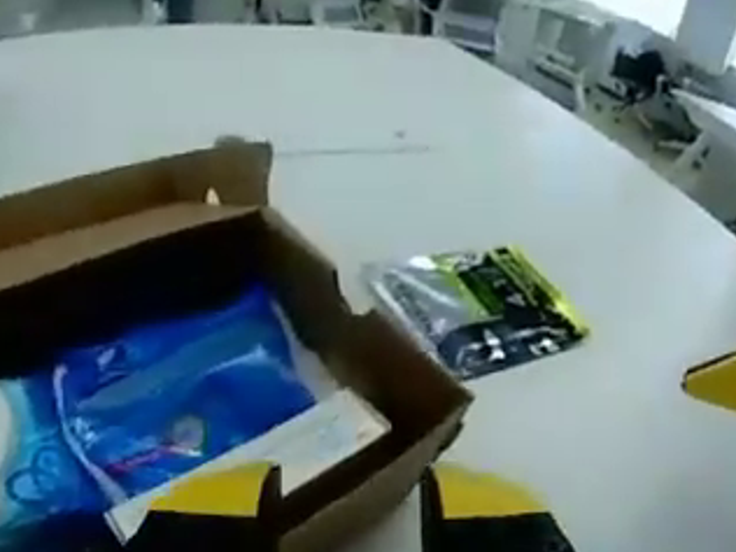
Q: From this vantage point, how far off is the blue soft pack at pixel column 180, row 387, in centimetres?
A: Approximately 20.1 cm
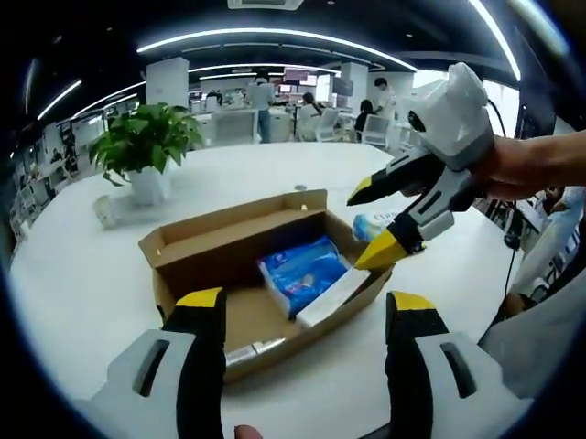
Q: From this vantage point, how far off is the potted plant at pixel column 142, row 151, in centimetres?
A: Approximately 35.2 cm
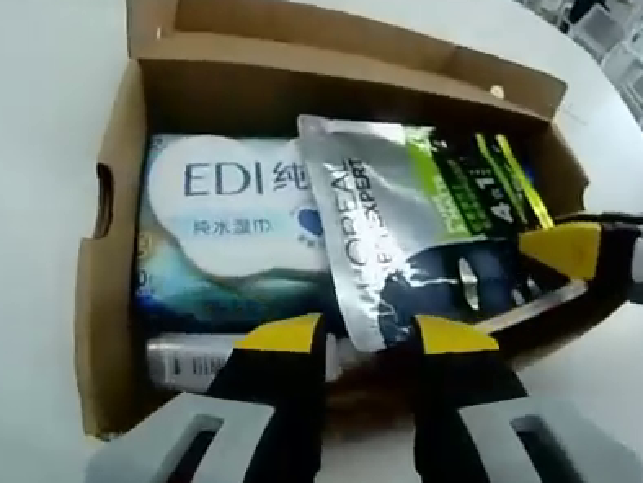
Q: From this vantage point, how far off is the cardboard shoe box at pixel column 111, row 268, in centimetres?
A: Approximately 10.8 cm
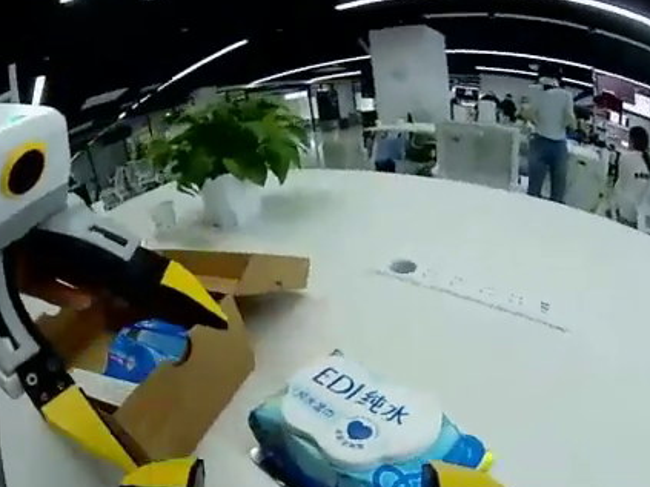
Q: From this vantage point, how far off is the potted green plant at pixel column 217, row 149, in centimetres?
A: Approximately 64.2 cm
